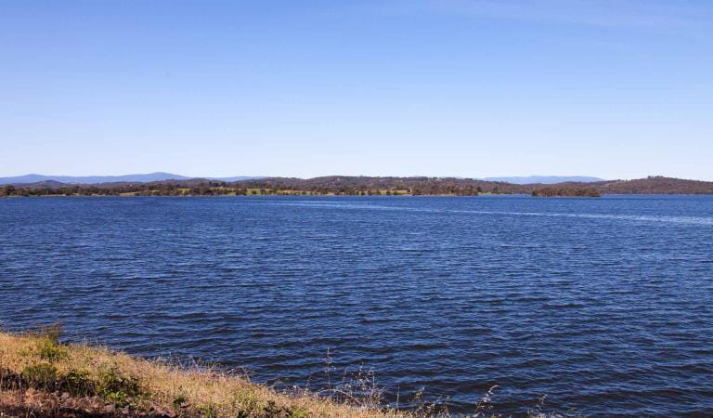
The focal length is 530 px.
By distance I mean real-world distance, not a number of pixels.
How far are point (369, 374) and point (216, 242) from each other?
50.9 metres

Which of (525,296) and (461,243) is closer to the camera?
(525,296)

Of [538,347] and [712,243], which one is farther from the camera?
[712,243]

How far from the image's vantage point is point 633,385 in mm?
21297

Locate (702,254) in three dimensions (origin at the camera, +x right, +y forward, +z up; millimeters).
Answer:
(39014, 60031, -5080)

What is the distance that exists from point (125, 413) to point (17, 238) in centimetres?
7421

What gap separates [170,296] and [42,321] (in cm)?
819

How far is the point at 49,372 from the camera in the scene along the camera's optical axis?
14383 mm

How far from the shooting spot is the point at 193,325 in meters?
28.8

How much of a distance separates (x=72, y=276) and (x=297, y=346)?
27.2 meters

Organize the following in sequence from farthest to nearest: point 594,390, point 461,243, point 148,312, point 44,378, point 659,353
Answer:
1. point 461,243
2. point 148,312
3. point 659,353
4. point 594,390
5. point 44,378

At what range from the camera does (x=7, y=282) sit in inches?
1592

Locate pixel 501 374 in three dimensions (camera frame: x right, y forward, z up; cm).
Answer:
(605, 2214, -690)

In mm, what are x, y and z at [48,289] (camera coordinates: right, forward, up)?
(-21996, 38031, -5740)

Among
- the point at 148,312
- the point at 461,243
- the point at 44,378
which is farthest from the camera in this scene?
the point at 461,243

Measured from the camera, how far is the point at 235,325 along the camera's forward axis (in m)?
28.9

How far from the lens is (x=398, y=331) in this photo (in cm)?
2805

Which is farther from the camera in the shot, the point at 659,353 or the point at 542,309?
the point at 542,309

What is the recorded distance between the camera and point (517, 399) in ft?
65.5

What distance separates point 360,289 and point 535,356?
16.5 metres

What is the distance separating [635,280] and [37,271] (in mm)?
50012

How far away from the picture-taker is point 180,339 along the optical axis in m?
26.5

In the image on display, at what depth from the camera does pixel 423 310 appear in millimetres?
32438
